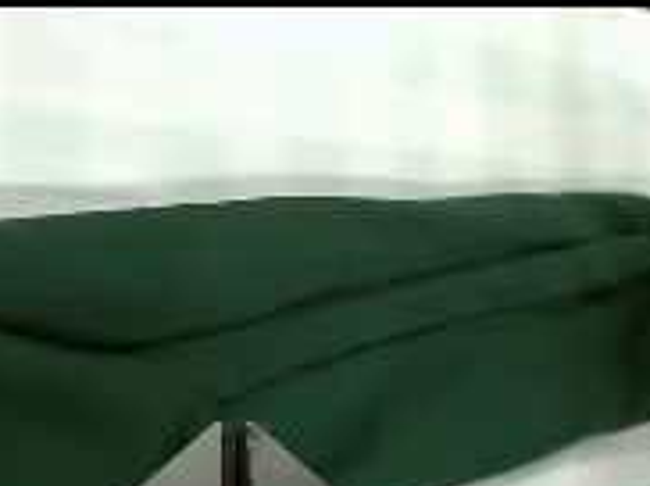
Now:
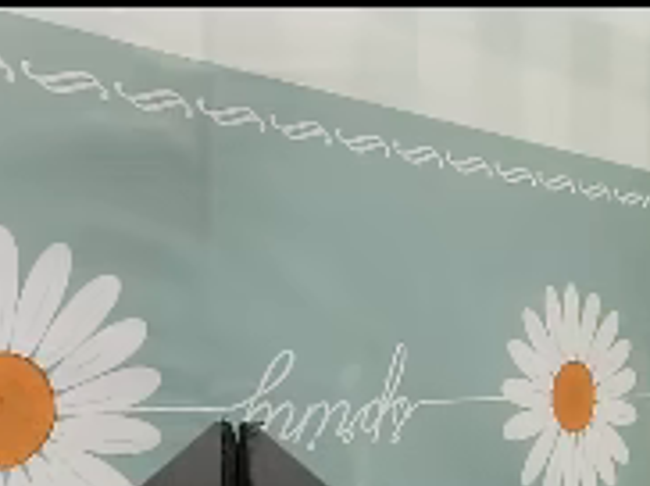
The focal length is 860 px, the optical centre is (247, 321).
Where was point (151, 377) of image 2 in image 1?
out of view
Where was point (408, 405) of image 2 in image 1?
out of view
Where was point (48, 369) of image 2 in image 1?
out of view
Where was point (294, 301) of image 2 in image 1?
out of view
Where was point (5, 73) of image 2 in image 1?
out of view
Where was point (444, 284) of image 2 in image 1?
out of view
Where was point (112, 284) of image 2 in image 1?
out of view
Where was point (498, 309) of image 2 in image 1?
out of view
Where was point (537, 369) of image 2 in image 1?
out of view
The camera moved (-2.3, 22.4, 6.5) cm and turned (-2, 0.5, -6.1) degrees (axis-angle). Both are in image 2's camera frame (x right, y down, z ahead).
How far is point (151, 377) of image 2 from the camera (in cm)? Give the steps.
Match in image 1: out of view, so can't triangulate
Depth by eye: about 31.4 cm
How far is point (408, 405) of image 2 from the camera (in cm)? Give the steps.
Match in image 1: out of view, so can't triangulate
Depth by eye: about 38.8 cm
